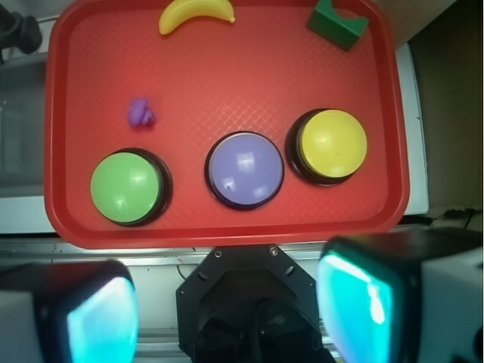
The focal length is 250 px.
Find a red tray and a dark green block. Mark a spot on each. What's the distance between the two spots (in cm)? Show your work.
Red tray: pixel (227, 234), depth ≈ 26.9 cm
Dark green block: pixel (336, 23), depth ≈ 26.6 cm
Gap across the image ≈ 26.4 cm
Depth gap = 26.9 − 26.6 = 0.3 cm
Straight-line distance = √(gap across the image² + depth gap²) = √(26.4² + 0.3²) = 26.4 cm
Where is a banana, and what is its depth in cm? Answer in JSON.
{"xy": [197, 14], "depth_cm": 27.6}
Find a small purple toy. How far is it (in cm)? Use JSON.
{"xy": [141, 113], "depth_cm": 25.5}
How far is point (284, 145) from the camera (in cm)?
28.2
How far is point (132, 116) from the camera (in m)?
0.256
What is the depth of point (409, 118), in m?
0.291
